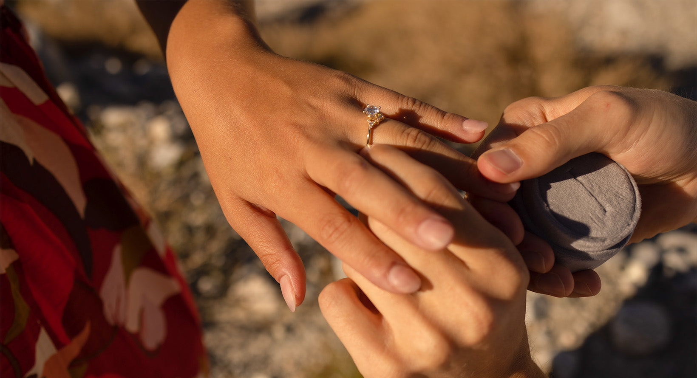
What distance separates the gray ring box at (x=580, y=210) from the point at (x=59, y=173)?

24.7 centimetres.

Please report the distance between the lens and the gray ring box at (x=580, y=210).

22.3 centimetres.

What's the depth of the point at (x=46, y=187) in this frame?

24.6 centimetres.

